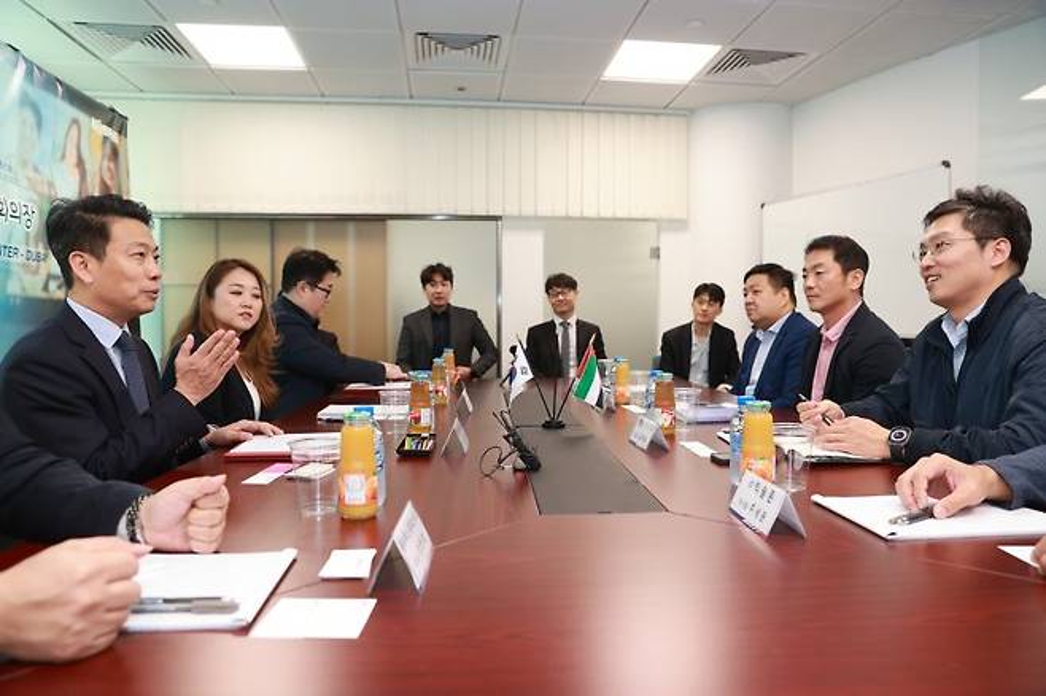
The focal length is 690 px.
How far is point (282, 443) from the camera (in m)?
1.906
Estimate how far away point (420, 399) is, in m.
2.131
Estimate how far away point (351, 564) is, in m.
1.064
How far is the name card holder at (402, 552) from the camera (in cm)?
102.0
